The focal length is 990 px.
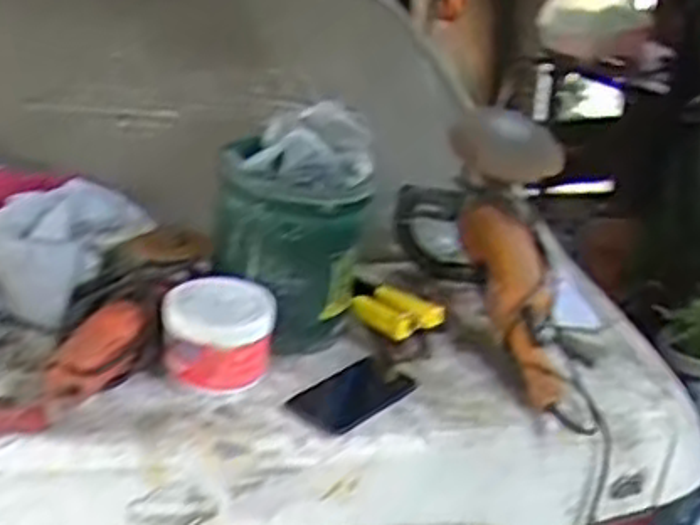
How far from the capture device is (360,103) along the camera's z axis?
82.57 inches

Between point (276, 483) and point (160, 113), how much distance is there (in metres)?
0.697

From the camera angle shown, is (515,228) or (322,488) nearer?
(322,488)

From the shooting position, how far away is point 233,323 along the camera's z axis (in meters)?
1.002

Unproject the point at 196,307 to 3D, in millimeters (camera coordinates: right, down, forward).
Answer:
(-157, 45, 1012)

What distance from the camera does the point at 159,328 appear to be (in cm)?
100.7

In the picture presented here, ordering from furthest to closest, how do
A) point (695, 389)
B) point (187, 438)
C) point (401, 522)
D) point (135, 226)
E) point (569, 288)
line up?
point (695, 389), point (569, 288), point (135, 226), point (401, 522), point (187, 438)

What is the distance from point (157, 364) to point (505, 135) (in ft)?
1.692

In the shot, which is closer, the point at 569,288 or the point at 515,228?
the point at 515,228

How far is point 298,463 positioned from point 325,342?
0.694ft

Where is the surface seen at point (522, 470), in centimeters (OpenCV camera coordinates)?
(18.6, 22.4, 106.9)

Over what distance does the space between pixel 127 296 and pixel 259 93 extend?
22.53 inches

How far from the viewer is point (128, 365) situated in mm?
974

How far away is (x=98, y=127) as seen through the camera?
1449 mm

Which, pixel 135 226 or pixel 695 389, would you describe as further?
pixel 695 389

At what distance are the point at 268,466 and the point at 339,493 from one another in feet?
0.270

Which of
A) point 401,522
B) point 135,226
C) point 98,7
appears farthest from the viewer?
point 98,7

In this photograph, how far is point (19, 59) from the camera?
153.9cm

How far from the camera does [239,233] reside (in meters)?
1.069

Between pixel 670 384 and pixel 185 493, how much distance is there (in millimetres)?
633

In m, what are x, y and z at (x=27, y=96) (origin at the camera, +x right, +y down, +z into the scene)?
(-0.484, -0.249, 1.491)

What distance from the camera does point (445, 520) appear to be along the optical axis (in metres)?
1.063

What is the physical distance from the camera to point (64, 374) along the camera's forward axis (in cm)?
94.7
